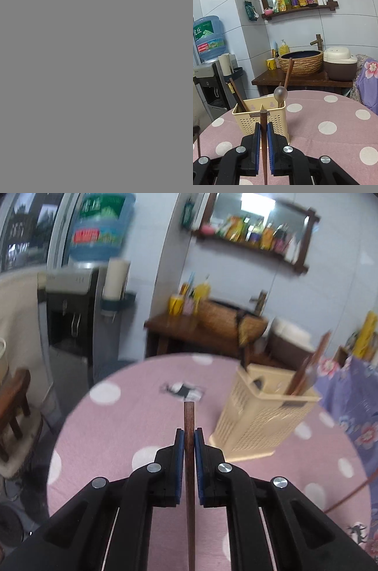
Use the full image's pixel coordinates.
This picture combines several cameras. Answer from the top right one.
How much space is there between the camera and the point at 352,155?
283mm

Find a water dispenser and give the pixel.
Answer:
[212, 78]

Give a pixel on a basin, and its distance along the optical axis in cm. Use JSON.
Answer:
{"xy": [300, 62], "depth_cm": 81.4}

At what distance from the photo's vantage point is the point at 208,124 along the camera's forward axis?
1078mm

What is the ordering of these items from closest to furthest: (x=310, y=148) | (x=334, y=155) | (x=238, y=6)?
(x=334, y=155) → (x=310, y=148) → (x=238, y=6)

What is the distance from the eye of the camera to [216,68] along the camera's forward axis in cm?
81.5

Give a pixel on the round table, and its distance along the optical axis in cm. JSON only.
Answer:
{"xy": [332, 145], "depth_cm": 33.5}

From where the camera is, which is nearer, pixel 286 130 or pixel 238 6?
pixel 286 130

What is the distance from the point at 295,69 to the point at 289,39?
1.619 ft

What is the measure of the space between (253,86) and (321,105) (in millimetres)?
742

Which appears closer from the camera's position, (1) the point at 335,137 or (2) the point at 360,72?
(1) the point at 335,137

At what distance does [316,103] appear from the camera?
1.836ft

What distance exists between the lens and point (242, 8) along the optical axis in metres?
0.826

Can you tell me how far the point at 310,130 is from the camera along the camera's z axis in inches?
16.26

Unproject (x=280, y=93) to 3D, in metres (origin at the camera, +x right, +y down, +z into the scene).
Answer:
(-0.012, 0.003, 0.314)

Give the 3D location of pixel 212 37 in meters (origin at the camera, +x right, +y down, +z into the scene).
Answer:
(-0.568, -0.456, 0.784)

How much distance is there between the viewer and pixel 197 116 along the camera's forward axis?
953 mm

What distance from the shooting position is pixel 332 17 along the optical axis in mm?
915

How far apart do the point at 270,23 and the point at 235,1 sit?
477 millimetres

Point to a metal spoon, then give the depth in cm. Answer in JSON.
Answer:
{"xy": [280, 93], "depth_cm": 31.4}

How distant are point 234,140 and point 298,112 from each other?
0.291 m
